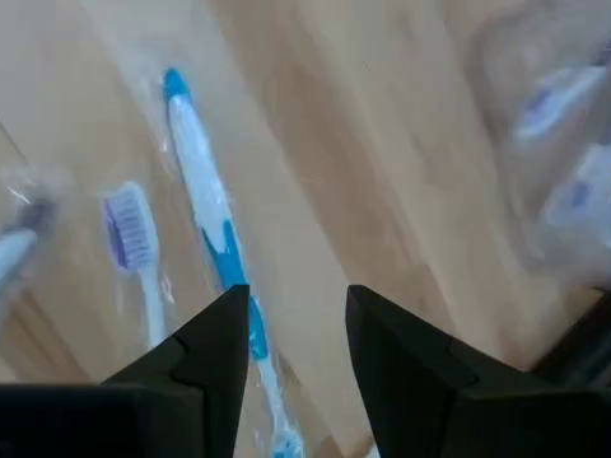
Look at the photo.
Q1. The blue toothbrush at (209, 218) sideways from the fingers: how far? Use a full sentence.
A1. To line the gripper up with the blue toothbrush at (209, 218), it needs to move 3.0 cm left.

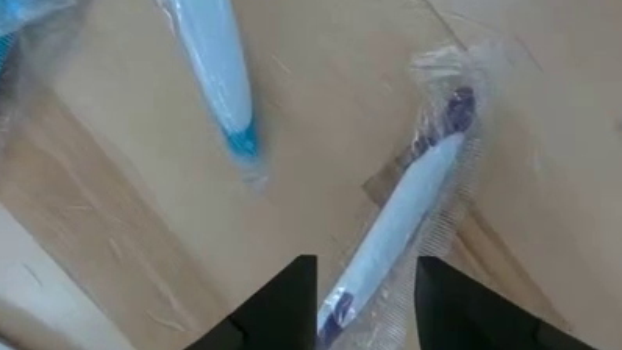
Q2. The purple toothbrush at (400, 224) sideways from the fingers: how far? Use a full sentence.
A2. To line the gripper up with the purple toothbrush at (400, 224), it needs to move 1.1 cm right.

